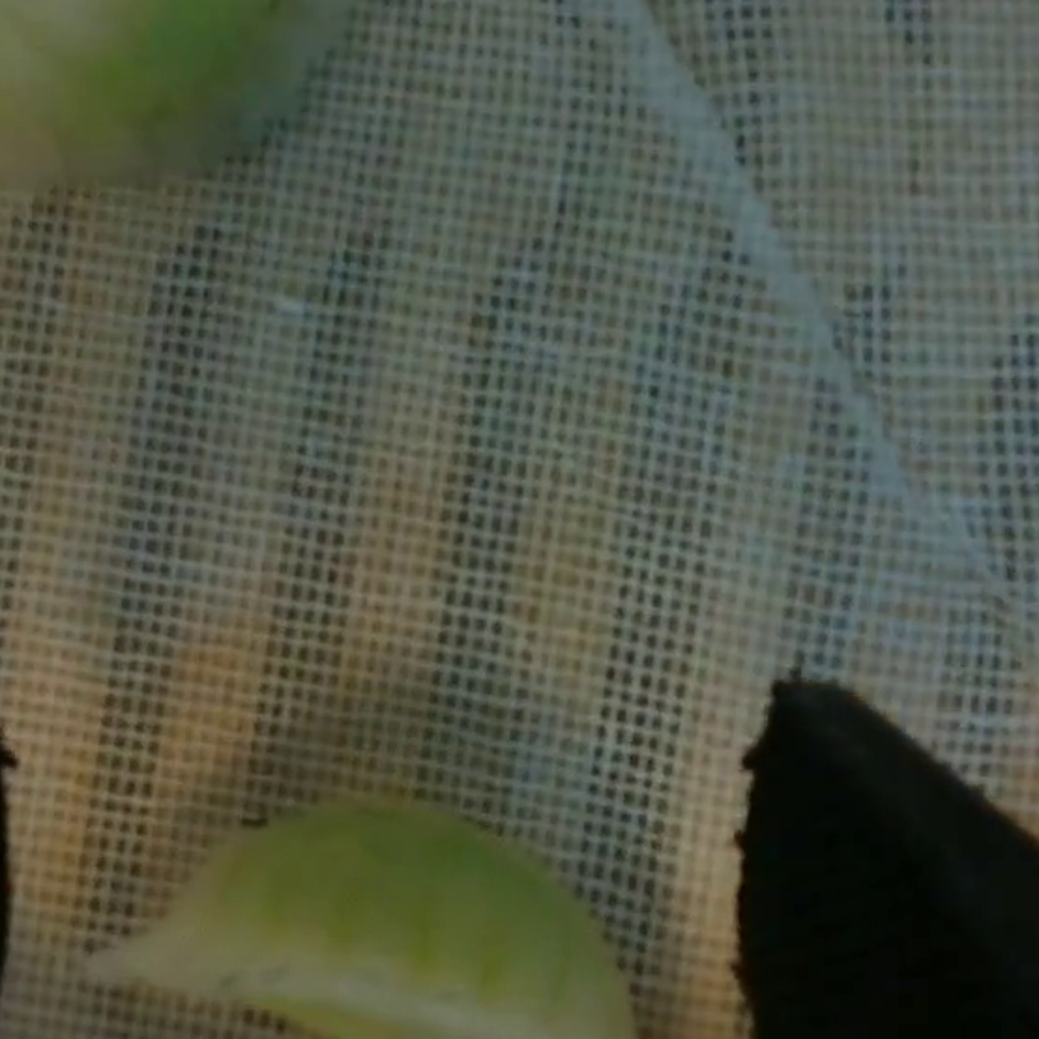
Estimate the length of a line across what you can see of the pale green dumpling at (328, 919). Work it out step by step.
Physical size ≈ 3.4 cm
Opposite edges: (160, 919), (594, 919)
Size in the image = 594 - 160 = 434 px
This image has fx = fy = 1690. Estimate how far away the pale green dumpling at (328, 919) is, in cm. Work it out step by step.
Distance from the camera = focal length × physical size / size in the image = 1690 × 3.4 / 434 = 13.2 cm
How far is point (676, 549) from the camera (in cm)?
13.3
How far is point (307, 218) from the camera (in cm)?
13.5
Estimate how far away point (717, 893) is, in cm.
13.2
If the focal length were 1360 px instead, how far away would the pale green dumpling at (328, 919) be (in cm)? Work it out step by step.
Distance from the camera = focal length × physical size / size in the image = 1360 × 3.4 / 434 = 10.7 cm
